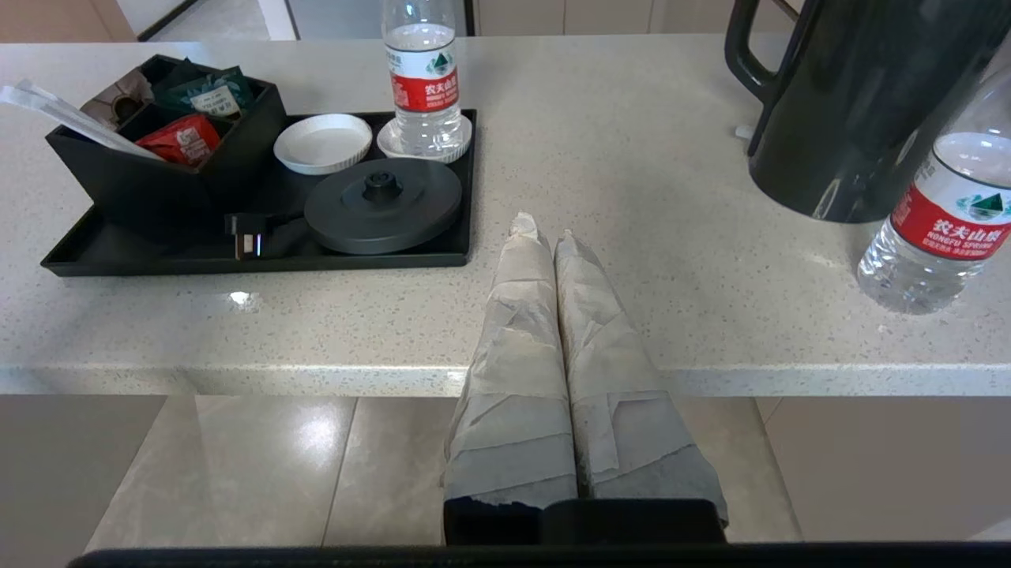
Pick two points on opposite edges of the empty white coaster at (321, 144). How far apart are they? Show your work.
True size ≈ 9.6 cm
Endpoints: (273, 149), (372, 140)
Size in pixels = √((372 − 273)² + (149 − 140)²) = 99 px
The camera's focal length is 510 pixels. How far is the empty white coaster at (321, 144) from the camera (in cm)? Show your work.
Depth = focal length × true size ÷ size in pixels = 510 × 9.6 ÷ 99 = 49.5 cm
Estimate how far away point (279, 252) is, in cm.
40.6
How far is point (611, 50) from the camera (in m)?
0.673
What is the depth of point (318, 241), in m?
0.402
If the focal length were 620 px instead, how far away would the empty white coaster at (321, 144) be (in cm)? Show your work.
Depth = focal length × true size ÷ size in pixels = 620 × 9.6 ÷ 99 = 60.1 cm
